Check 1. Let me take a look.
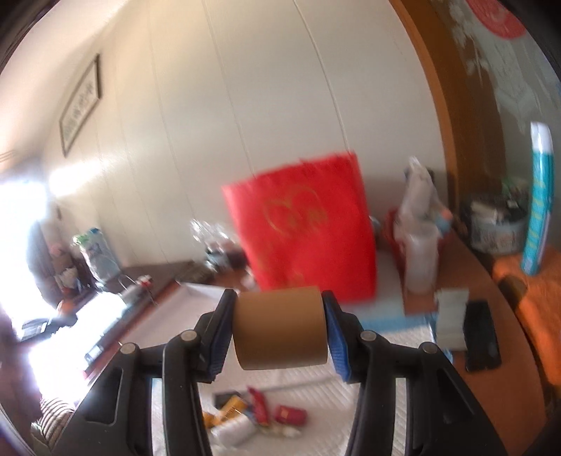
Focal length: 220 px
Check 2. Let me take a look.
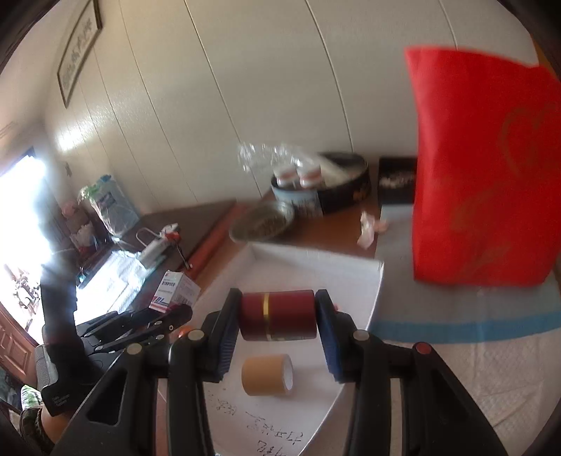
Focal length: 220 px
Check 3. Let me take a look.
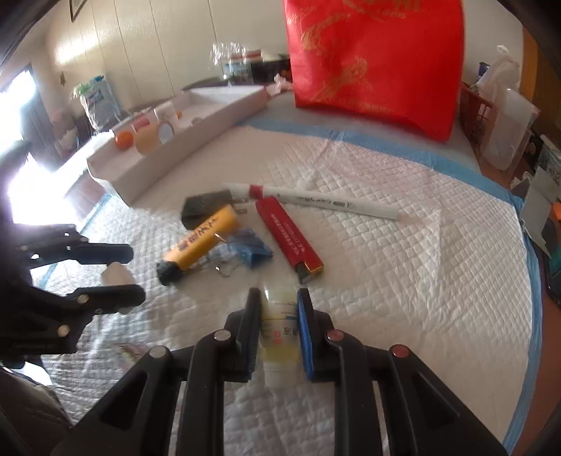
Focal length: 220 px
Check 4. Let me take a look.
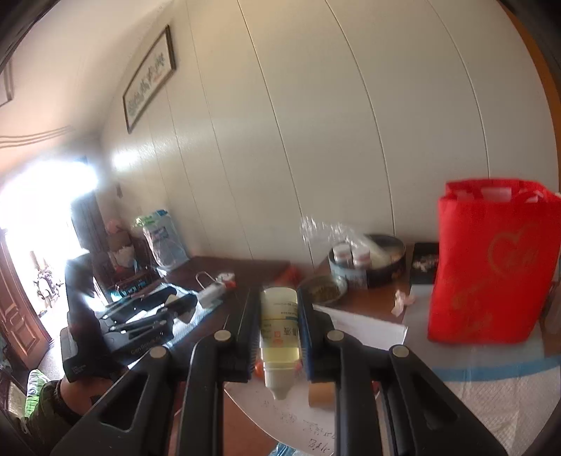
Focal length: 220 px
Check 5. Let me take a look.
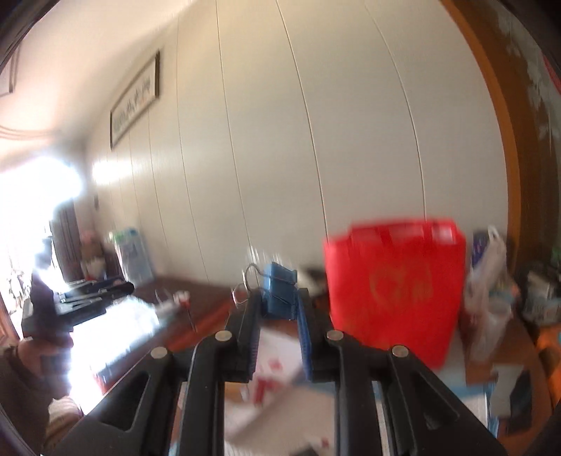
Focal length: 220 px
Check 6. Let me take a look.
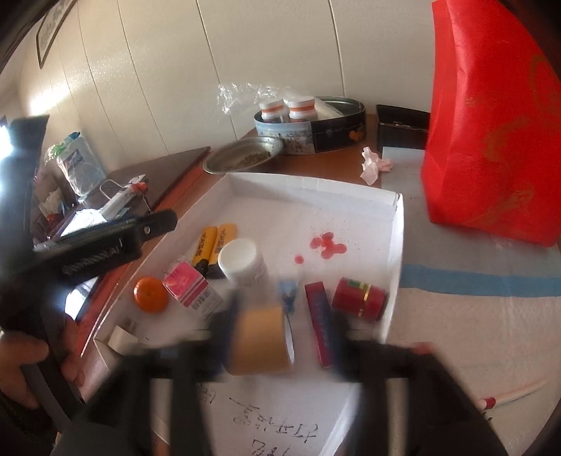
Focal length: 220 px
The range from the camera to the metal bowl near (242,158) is 42.2 cm.
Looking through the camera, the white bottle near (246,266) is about 16.3 cm away.
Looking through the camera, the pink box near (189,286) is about 17.1 cm away.
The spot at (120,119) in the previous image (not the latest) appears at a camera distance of 144.4 cm.
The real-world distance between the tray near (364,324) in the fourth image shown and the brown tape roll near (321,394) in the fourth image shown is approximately 20.2 cm.
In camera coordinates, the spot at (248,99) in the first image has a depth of 72.3 cm.
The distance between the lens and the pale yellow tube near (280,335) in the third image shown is 10.2 cm.
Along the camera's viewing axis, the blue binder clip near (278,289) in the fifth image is 12.6 cm out.
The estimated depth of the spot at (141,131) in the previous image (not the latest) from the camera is 130.0 cm.
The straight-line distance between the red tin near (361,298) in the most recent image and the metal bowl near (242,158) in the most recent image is 36.7 cm.
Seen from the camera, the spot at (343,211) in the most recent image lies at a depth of 26.4 cm.
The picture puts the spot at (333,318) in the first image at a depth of 9.0 cm.
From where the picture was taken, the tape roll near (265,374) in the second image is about 19.5 cm away.
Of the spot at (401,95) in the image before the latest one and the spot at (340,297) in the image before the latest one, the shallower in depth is the spot at (340,297) in the image before the latest one.
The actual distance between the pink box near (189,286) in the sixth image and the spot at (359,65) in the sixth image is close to 63.0 cm.
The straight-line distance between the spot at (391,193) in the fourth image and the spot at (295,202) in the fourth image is 40.9 cm.
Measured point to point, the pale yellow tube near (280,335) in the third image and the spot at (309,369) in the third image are 3.6 cm apart.
